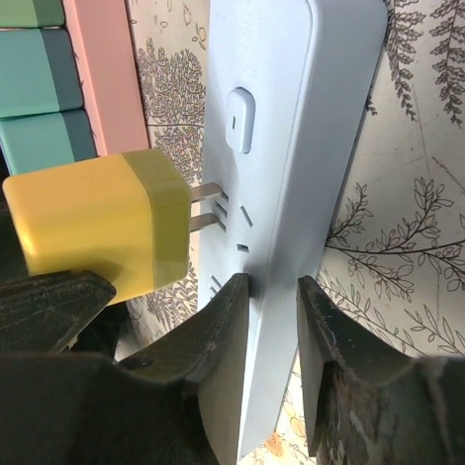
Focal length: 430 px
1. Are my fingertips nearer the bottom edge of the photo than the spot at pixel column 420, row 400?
no
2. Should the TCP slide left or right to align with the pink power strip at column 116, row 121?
left
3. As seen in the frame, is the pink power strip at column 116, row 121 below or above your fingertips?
above
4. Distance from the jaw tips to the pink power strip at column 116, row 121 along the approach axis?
4.6 inches
